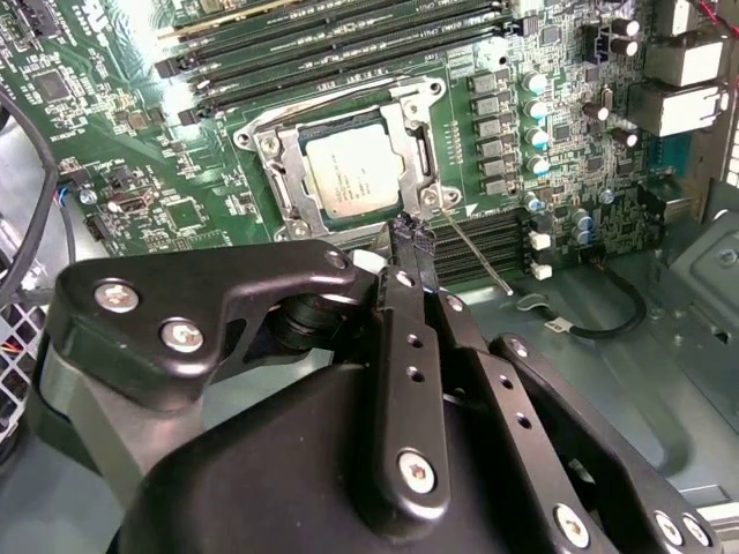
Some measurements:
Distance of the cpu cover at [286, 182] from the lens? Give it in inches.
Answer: Somewhere near 8.9 in.
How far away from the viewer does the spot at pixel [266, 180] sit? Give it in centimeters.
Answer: I'd estimate 23.2 cm.
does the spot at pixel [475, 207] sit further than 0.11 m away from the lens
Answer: yes
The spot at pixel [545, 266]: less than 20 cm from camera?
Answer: no
